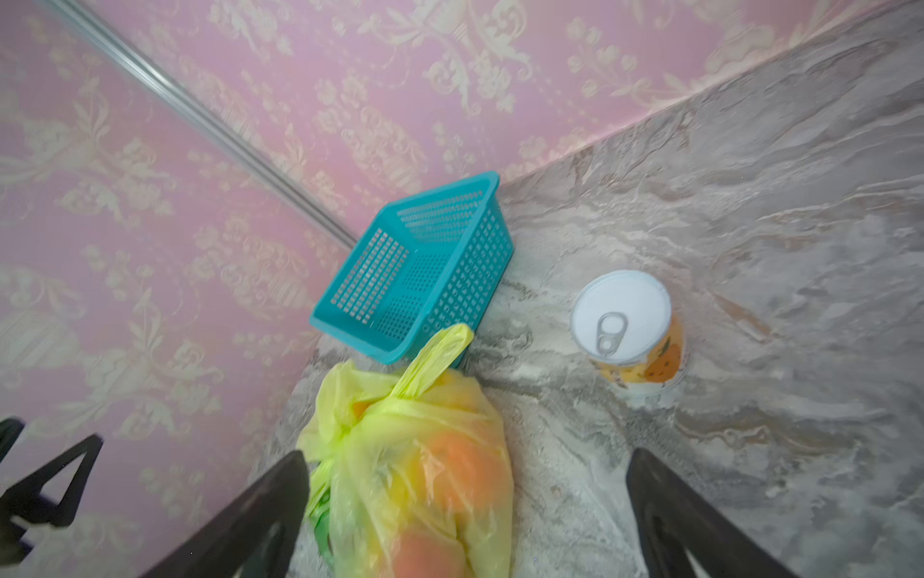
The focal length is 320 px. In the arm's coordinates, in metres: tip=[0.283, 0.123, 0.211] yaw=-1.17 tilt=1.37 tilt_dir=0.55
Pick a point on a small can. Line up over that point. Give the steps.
Small can: at (627, 328)
Where the gripper would land: (659, 575)
Offset right in the image ≈ 0.049 m (measured parallel to the ground, though from here the point appears left of the landing spot)
Offset up in the image ≈ 0.118 m
Image right, in the arm's axes = (cos(yaw), sin(yaw)) = (cos(-1.17), sin(-1.17)) = (0.390, -0.921)
Image up, in the arm's axes = (-sin(yaw), cos(yaw)) = (0.921, 0.390)
Move = offset right × image right + offset up × image up = 0.049 × (0.390, -0.921) + 0.118 × (0.921, 0.390) = (0.128, 0.001) m
New position = tip + move = (0.283, 0.123) + (0.128, 0.001) = (0.411, 0.124) m
Distance to move = √(0.128² + 0.001²) = 0.128 m
Lined up before the move (within 0.02 m)? 0.128 ≥ 0.02, so no
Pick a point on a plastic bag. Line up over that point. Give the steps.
Plastic bag: at (409, 512)
Where the gripper would land: (659, 575)
Offset right in the image ≈ -0.134 m
Offset up in the image ≈ 0.036 m
Image right, in the arm's axes = (cos(yaw), sin(yaw)) = (cos(-1.17), sin(-1.17)) = (0.390, -0.921)
Image up, in the arm's axes = (-sin(yaw), cos(yaw)) = (0.921, 0.390)
Move = offset right × image right + offset up × image up = -0.134 × (0.390, -0.921) + 0.036 × (0.921, 0.390) = (-0.019, 0.137) m
New position = tip + move = (0.283, 0.123) + (-0.019, 0.137) = (0.264, 0.260) m
Distance to move = √((-0.019)² + 0.137²) = 0.138 m
Lined up before the move (within 0.02 m)? 0.138 ≥ 0.02, so no
